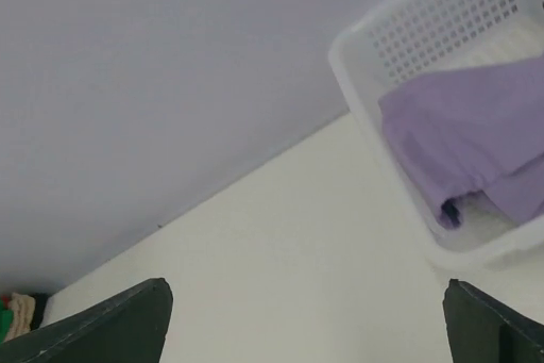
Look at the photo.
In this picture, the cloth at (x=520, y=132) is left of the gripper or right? Right.
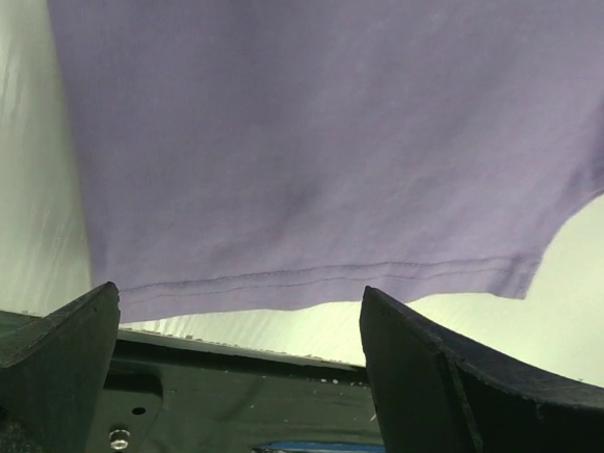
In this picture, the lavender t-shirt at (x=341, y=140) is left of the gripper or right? Right.
